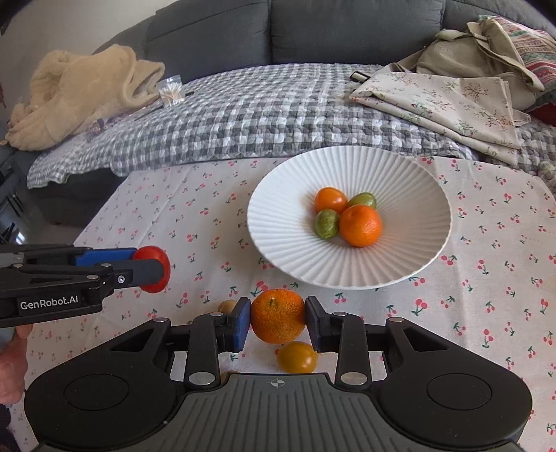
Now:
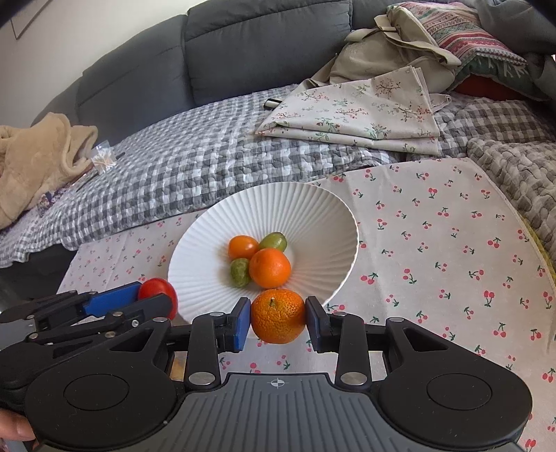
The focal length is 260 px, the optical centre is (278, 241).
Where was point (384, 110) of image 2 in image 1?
[470, 111]
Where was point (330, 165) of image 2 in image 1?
[419, 146]
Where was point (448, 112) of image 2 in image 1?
[526, 130]
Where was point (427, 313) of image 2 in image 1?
[495, 305]
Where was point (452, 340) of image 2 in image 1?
[511, 335]
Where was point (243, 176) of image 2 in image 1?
[332, 134]
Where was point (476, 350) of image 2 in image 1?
[529, 350]
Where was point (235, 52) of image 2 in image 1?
[324, 20]
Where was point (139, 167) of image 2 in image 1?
[214, 104]
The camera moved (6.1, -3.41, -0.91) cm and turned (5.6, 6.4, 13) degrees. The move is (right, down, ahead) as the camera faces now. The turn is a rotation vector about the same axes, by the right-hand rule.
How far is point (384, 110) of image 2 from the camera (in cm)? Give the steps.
Same point in image 1: (470, 111)
Lens distortion: too large to triangulate
Depth by eye ≈ 40.1 cm
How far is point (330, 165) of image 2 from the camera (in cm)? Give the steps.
Same point in image 1: (419, 146)
Lens distortion: too large to triangulate
Depth by eye ≈ 37.2 cm
